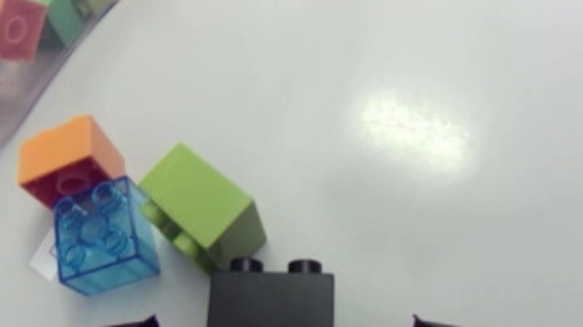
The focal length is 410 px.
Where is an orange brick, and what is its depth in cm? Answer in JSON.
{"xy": [71, 154], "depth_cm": 12.3}
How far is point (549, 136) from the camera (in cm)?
14.7
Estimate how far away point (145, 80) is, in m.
0.17
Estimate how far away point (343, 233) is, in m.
0.14
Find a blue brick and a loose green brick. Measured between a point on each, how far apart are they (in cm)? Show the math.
Blue brick: at (105, 237), depth ≈ 12.4 cm
Loose green brick: at (203, 201), depth ≈ 11.2 cm
Difference across the image ≈ 3.7 cm
Depth difference = 12.4 − 11.2 = 1.2 cm
Straight-line distance = √(difference across the image² + depth difference²) = √(3.7² + 1.2²) = 3.9 cm
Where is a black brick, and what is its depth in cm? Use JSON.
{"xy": [269, 308], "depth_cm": 9.9}
